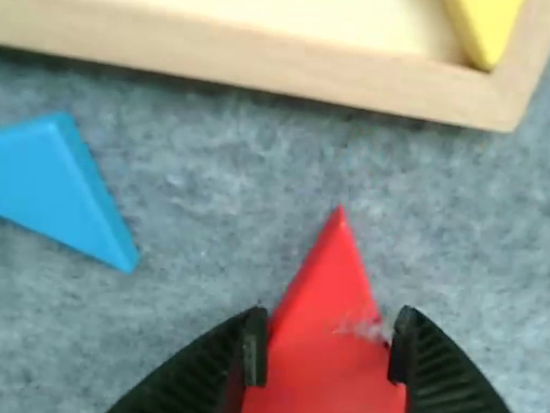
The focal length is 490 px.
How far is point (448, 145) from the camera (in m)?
0.104
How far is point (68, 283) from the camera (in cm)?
11.6
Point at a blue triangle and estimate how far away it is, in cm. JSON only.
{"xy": [39, 182], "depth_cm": 9.3}
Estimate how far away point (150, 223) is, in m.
0.109
